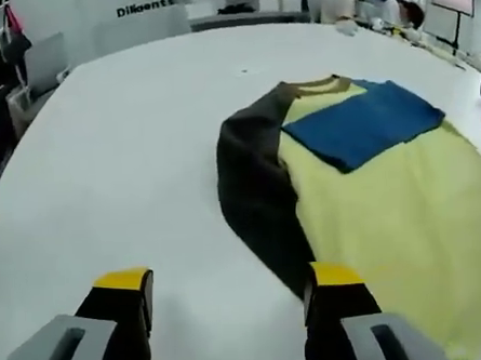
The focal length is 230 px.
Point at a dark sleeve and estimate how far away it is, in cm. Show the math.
Position in the image: (256, 190)
Edge pixels: (219, 201), (294, 191)
Size in pixels = √((294 − 219)² + (201 − 191)²) = 76 px
Actual size ≈ 6.1 cm
Distance = focal length × actual size / size in pixels = 230 × 6.1 / 76 = 18.5 cm
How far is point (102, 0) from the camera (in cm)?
162.4
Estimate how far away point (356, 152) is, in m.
0.21
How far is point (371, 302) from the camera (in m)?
0.06
